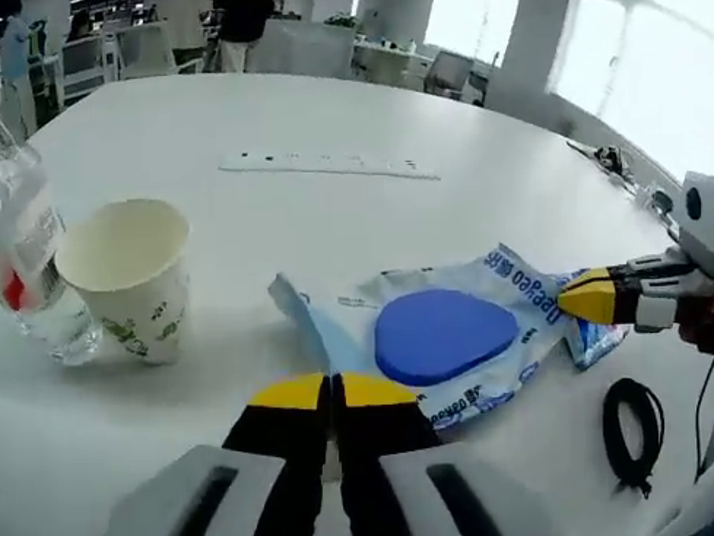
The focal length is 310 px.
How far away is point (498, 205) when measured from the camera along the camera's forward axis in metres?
0.396

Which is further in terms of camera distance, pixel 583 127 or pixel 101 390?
pixel 583 127

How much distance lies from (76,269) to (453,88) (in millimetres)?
3070

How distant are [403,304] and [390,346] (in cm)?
3.1

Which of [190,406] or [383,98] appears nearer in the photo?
[190,406]

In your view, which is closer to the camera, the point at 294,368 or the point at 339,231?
the point at 294,368

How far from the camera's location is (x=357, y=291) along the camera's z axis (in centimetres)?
22.6

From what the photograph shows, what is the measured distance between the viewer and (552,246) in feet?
1.162

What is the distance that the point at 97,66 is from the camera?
1418 mm

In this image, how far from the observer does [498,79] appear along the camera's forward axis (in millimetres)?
2463

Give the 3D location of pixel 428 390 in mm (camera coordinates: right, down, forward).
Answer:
(40, 68, 157)

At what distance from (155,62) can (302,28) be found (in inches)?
43.68

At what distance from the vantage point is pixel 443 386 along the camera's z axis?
0.526ft

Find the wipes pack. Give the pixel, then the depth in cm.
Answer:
[447, 336], 18.5 cm

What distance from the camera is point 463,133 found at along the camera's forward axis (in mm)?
626

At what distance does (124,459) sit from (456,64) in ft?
10.624

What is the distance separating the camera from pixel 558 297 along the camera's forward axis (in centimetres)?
19.9

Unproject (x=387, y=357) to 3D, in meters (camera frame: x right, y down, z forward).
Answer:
(0.017, 0.050, 0.167)
